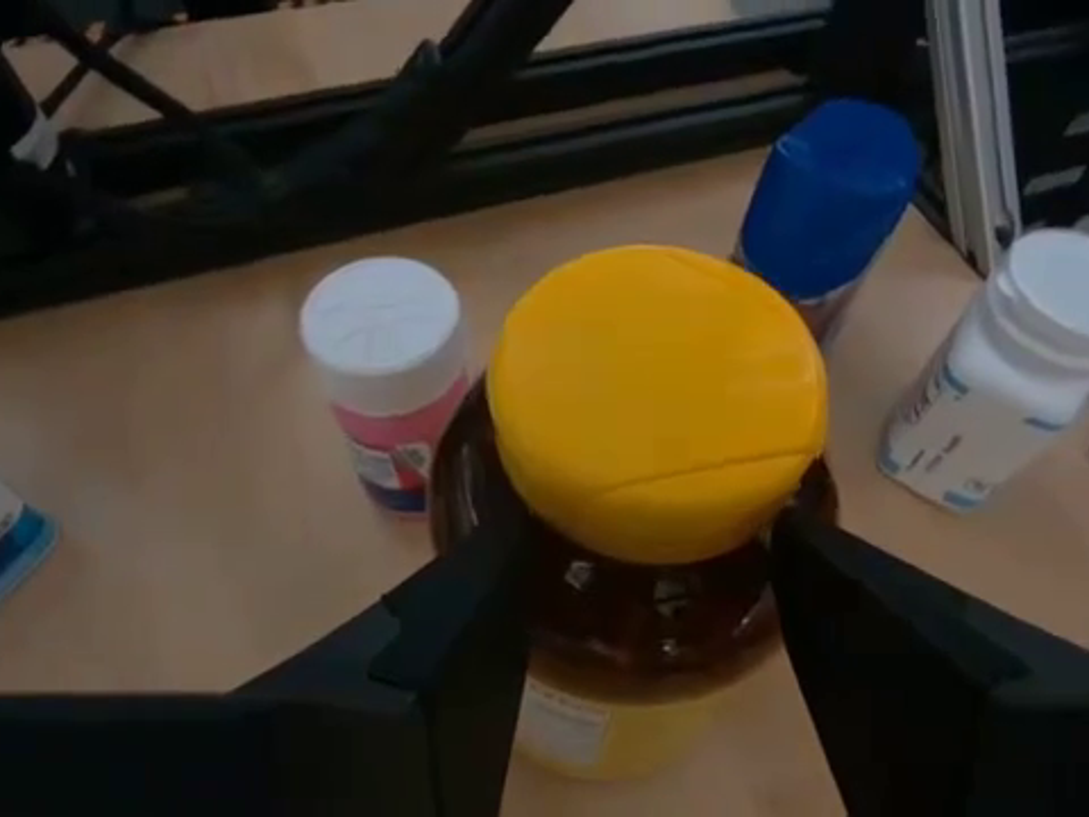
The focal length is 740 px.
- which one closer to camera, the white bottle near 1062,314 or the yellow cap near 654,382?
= yellow cap
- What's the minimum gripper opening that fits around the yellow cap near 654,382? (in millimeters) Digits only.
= 39
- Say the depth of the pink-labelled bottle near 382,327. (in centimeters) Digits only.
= 15.2
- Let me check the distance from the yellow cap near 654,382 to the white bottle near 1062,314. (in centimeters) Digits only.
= 14.6
